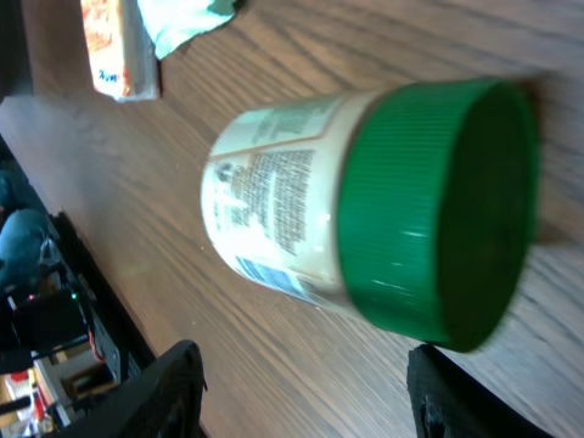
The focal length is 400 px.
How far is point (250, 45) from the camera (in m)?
0.189
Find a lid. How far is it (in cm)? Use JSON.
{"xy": [434, 208], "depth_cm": 7.0}
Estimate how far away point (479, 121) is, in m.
0.079
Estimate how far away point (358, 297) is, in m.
0.083
